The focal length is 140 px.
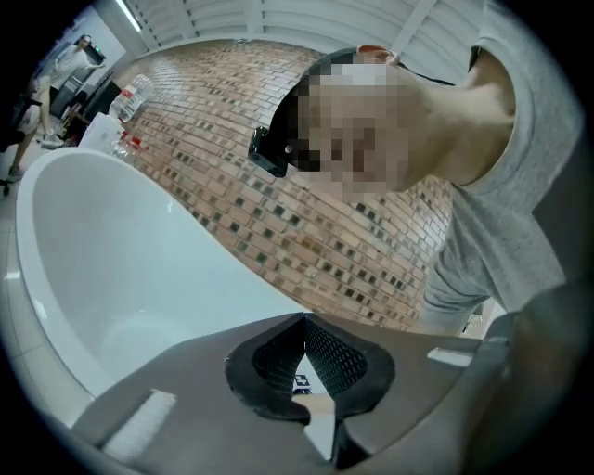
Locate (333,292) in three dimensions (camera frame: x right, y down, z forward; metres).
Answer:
(0.378, 0.581, 1.410)

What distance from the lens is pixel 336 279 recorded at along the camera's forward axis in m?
1.415

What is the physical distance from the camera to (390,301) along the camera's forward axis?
1.493 metres

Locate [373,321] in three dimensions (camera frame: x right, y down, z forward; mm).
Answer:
(934, 1034, 1464)

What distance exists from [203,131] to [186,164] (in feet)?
1.572

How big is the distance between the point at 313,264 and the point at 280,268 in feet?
1.070

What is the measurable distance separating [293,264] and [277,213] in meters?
0.528

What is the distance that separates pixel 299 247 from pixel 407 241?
1.407 metres

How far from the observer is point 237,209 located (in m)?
1.312

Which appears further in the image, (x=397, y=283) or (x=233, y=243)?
(x=397, y=283)

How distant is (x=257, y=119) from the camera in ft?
4.392

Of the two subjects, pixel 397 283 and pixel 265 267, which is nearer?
pixel 265 267

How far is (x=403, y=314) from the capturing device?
60.00 inches

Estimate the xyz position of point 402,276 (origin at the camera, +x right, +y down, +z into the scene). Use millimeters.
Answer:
(1332, 496, 1518)

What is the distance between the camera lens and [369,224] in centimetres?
146.6

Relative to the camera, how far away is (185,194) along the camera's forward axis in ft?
4.103

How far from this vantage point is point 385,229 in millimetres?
1491

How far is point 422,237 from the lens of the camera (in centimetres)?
156.8

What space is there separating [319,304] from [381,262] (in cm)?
86.5

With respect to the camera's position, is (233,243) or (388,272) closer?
(233,243)

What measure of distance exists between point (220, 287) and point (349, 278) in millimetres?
1242
